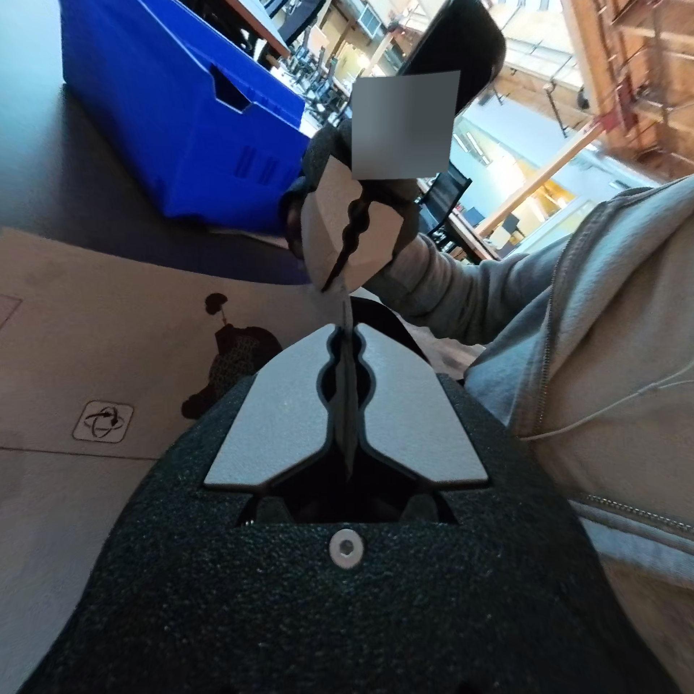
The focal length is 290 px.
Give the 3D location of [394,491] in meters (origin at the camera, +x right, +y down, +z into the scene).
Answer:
(0.011, 0.035, 0.070)

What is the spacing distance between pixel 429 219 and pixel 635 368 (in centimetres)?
274.4

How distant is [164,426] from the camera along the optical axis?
140 millimetres

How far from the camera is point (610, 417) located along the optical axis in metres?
0.201

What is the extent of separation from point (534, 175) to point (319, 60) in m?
3.774

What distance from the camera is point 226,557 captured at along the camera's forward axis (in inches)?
1.92

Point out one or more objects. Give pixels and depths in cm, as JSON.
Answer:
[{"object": "blue bin", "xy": [180, 131], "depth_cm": 18.5}]

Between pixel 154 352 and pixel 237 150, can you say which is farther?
pixel 237 150

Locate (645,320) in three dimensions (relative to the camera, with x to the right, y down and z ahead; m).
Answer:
(0.221, -0.019, 0.215)

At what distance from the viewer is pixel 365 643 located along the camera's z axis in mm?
40

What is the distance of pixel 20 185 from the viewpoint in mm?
170

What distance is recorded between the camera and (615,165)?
423.2 centimetres

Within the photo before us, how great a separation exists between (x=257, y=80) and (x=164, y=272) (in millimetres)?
327

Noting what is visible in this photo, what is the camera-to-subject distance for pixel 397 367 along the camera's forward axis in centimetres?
9.9

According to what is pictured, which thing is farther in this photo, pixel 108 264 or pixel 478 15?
pixel 108 264

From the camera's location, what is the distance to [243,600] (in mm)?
44

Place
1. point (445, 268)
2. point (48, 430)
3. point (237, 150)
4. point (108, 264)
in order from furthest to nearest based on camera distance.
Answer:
1. point (445, 268)
2. point (237, 150)
3. point (108, 264)
4. point (48, 430)

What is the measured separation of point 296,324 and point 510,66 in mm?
6835
